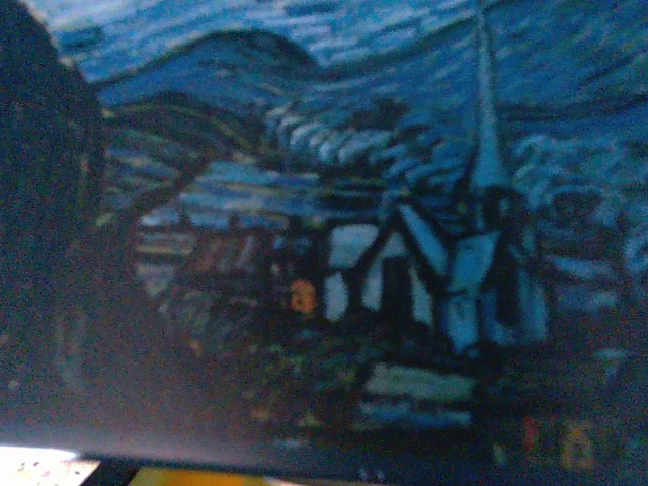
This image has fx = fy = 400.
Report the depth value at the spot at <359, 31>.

3 cm

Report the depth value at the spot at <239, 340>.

3 cm

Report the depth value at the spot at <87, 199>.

3 cm

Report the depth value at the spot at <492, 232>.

3 cm

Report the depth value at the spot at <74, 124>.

4 cm

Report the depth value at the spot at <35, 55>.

4 cm

